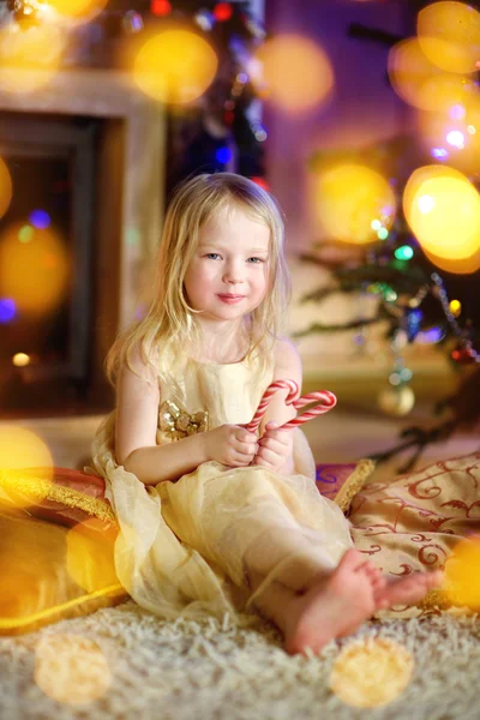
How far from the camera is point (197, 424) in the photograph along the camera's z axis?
1.54 meters

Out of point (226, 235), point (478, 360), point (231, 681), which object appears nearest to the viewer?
point (231, 681)

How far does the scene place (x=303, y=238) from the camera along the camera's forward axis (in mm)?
3646

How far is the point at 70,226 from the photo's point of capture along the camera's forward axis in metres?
2.94

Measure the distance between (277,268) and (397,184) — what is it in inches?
34.9

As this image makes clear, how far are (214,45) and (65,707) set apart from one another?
2453 mm

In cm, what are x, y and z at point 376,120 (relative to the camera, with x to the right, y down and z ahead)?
(61, -107, 373)

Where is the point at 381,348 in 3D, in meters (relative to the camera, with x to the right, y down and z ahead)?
(0.64, -0.05, 3.77)

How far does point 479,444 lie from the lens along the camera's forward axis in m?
3.11

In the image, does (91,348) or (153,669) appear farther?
(91,348)

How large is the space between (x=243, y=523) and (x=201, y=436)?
0.21 metres

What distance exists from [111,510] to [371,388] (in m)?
2.39

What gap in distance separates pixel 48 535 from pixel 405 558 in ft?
2.01

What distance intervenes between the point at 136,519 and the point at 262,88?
2.00 m

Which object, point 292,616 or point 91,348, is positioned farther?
point 91,348

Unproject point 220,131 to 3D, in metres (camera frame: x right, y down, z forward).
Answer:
(-0.07, -0.79, 2.89)

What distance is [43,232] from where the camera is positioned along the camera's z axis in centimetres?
290

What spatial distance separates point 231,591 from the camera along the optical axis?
130cm

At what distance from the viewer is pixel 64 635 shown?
1218 mm

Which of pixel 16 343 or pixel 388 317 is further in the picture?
pixel 16 343

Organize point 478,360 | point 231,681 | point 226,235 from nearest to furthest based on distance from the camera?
point 231,681, point 226,235, point 478,360

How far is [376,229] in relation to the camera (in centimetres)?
233

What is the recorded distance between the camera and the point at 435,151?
204 cm
